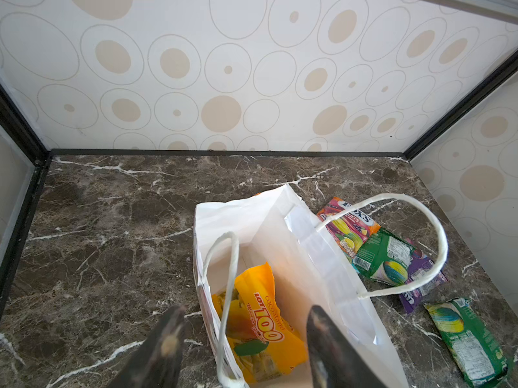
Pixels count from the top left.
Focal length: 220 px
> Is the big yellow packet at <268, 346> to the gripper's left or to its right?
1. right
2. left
1.
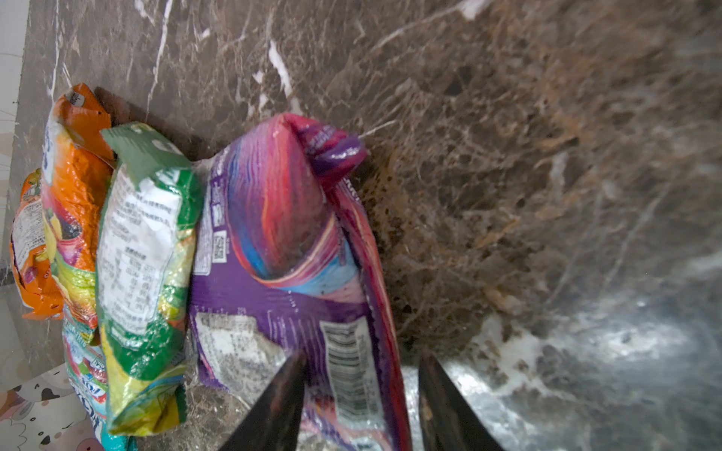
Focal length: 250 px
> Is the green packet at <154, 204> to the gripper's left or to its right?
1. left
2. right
1.
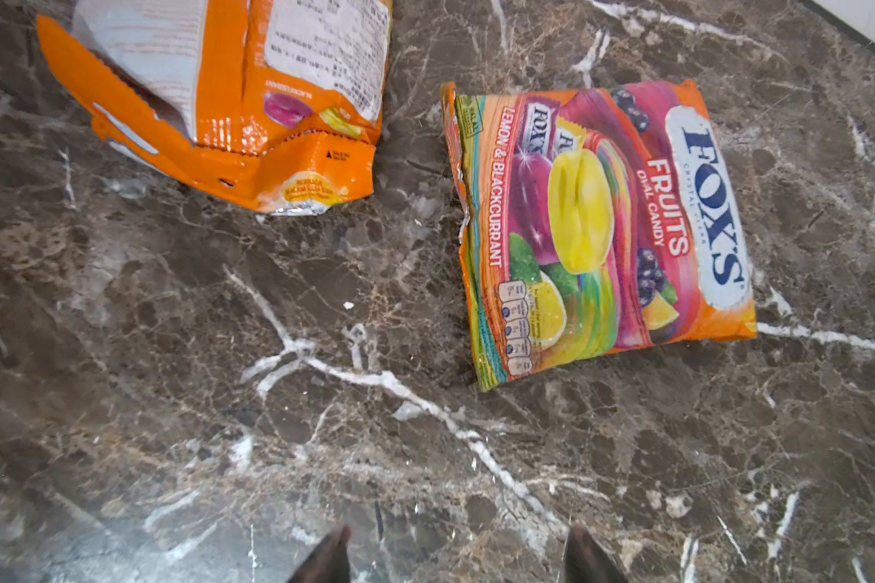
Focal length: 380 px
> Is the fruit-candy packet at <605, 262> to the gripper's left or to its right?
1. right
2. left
1.
